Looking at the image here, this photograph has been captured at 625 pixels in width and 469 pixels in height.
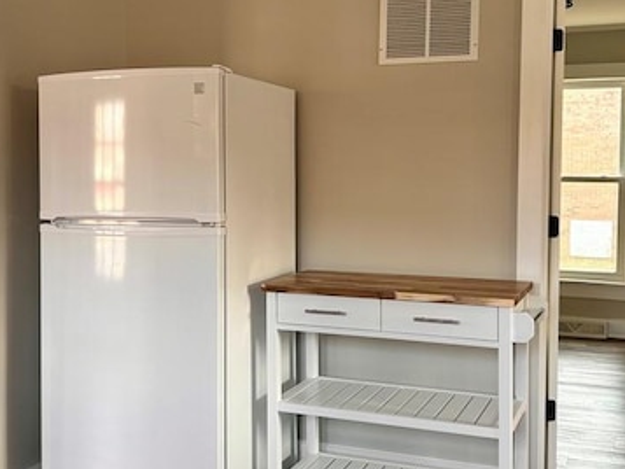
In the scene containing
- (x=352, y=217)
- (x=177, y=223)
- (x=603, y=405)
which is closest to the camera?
(x=177, y=223)

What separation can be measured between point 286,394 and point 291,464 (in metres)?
0.39

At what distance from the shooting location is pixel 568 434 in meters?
4.08

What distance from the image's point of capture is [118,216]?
9.41 ft

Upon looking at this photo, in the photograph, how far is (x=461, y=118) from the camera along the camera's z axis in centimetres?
313

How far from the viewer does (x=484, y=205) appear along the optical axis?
10.2ft

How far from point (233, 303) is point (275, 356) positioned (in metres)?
0.26

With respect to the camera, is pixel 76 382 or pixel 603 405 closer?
pixel 76 382

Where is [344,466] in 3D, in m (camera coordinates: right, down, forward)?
(0.12, 0.89, 3.22)

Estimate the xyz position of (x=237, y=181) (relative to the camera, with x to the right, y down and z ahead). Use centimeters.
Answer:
(-26, -19, 285)

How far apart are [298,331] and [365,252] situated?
44 centimetres

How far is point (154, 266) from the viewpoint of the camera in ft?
9.33

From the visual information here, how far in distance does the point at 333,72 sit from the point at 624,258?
149 inches

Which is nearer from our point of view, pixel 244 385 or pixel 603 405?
pixel 244 385

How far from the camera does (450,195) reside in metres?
3.17

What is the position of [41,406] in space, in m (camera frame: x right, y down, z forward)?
(-1.05, 0.67, 3.20)

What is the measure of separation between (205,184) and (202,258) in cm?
25

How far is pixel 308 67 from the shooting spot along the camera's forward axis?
336 cm

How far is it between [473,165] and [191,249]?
1.13 m

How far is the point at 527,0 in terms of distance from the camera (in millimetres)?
2975

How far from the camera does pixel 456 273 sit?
3179mm

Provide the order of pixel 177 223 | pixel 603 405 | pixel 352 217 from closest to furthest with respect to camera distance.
pixel 177 223
pixel 352 217
pixel 603 405
